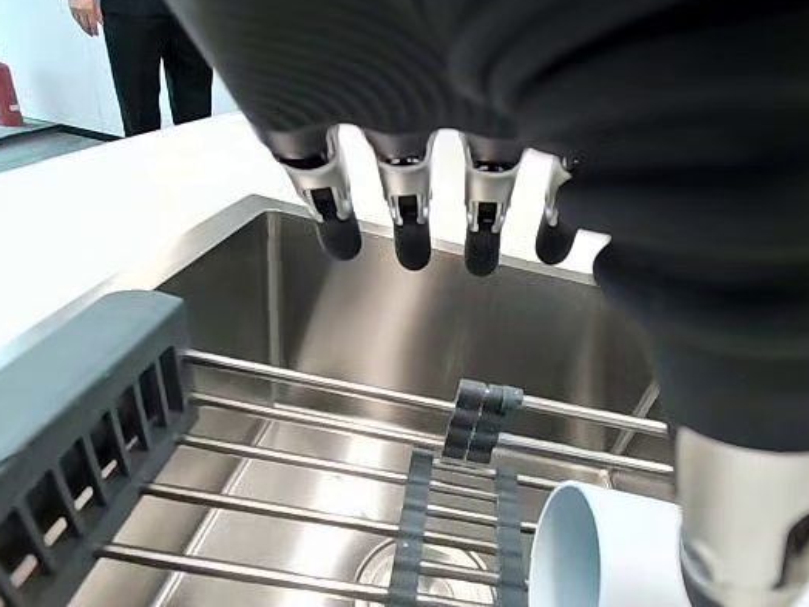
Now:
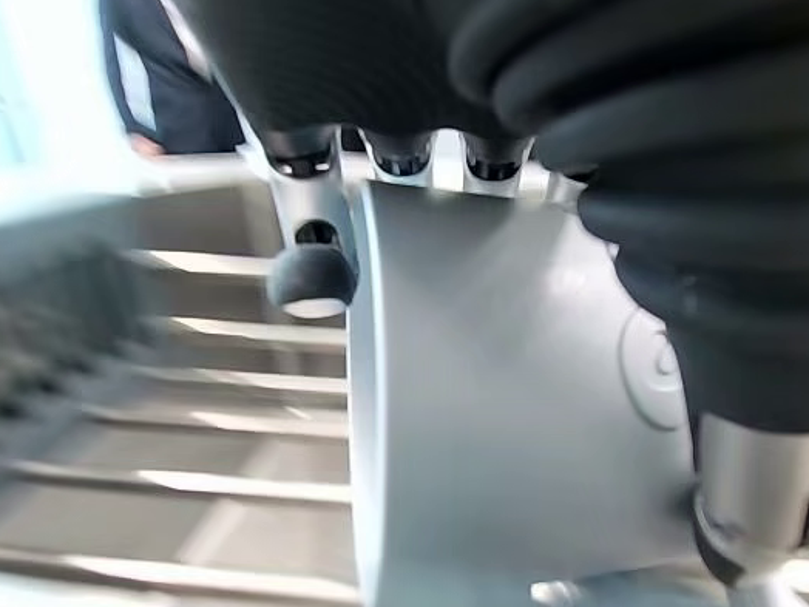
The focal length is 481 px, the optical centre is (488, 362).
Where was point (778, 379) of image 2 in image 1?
on the gripper
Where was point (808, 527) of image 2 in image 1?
on the gripper
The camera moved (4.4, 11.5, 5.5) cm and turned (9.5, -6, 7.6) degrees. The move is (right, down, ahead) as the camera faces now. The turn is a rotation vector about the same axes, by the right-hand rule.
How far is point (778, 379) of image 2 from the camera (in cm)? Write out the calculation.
Same point in image 1: it moves with the camera, so can't triangulate
Depth ≈ 5.7 cm
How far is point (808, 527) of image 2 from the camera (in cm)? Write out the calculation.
Same point in image 1: it moves with the camera, so can't triangulate
Depth ≈ 7.9 cm
